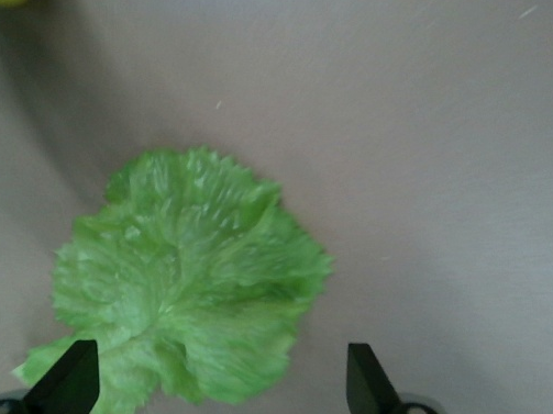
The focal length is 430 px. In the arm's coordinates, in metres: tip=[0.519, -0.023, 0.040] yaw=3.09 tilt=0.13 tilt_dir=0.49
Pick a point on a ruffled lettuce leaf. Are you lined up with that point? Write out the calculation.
Ruffled lettuce leaf: pixel (191, 278)
Spot straight below the gripper: (237, 316)
Offset right in the image ≈ -0.022 m
Offset up in the image ≈ 0.017 m
Image right, in the arm's axes = (cos(yaw), sin(yaw)) = (cos(3.09), sin(3.09)) = (-0.999, 0.052)
Image up, in the arm's axes = (-sin(yaw), cos(yaw)) = (-0.052, -0.999)
Move = offset right × image right + offset up × image up = -0.022 × (-0.999, 0.052) + 0.017 × (-0.052, -0.999) = (0.021, -0.018) m
Target = tip + move = (0.519, -0.023) + (0.021, -0.018) = (0.540, -0.041) m
Length of the move = √(0.021² + (-0.018)²) = 0.028 m
Lined up (within 0.02 m)? 0.028 ≥ 0.02, so no
